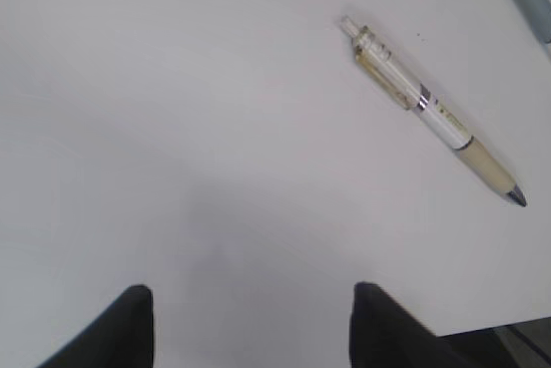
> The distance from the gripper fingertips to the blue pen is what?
The fingertips are 24.7 centimetres from the blue pen.
